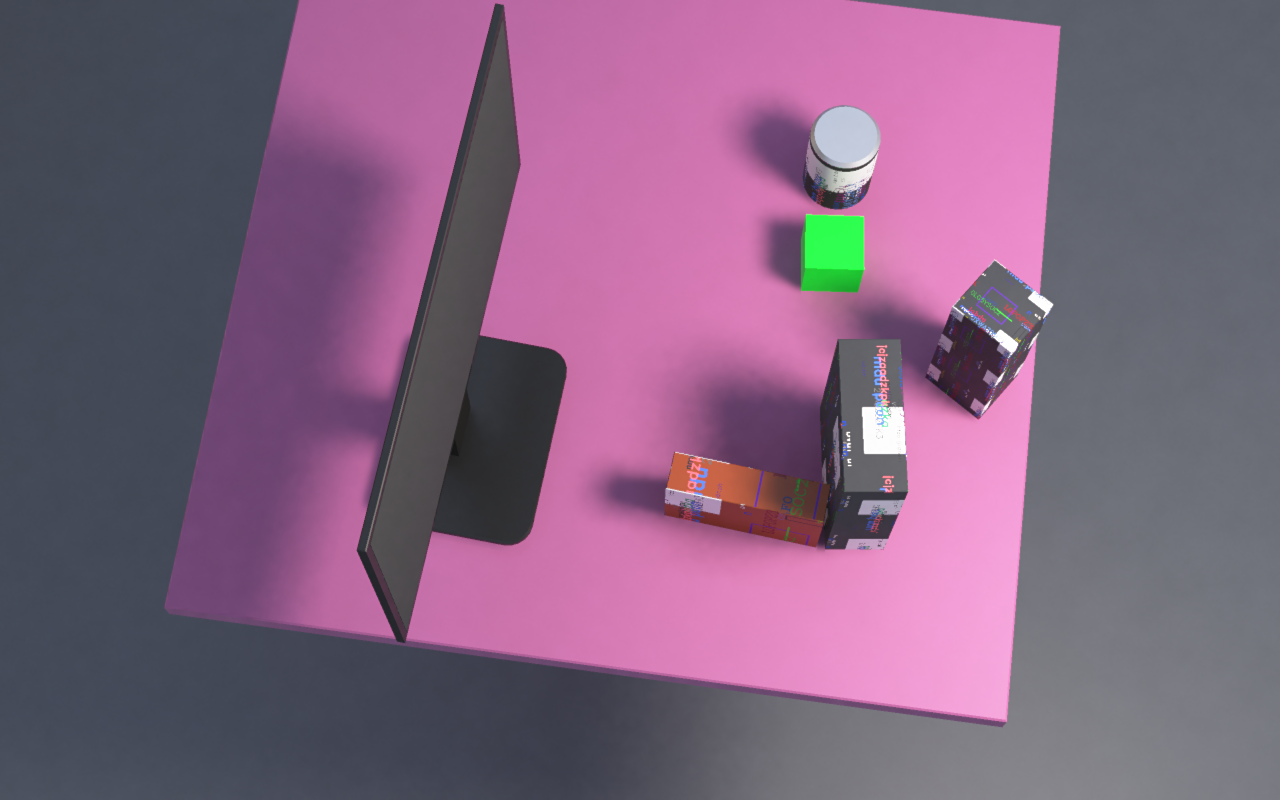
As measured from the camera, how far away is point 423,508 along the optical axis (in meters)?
1.930

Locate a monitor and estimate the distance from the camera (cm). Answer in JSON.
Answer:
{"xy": [438, 370], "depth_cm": 186.7}

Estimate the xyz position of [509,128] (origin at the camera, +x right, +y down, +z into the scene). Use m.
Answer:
(-0.127, -0.263, 2.020)

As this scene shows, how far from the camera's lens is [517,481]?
215.9 centimetres

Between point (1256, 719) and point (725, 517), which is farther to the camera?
point (1256, 719)

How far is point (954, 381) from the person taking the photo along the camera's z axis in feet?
7.096

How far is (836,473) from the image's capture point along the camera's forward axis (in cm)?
202.7

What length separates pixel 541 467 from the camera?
85.20 inches

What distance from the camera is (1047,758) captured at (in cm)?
287.7

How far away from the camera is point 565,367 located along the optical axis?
2203 millimetres

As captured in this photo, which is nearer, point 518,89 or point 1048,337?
point 518,89

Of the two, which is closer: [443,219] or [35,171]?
[443,219]

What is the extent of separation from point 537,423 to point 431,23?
1.637ft

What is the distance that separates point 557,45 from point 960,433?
2.068 ft

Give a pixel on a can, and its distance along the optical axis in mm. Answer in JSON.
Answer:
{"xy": [841, 157], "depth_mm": 2177}

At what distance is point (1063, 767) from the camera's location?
287.2 centimetres

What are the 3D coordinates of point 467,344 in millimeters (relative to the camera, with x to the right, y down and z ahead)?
(-167, -54, 2011)

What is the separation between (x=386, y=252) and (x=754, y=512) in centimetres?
50.7

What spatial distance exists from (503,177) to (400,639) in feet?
1.508
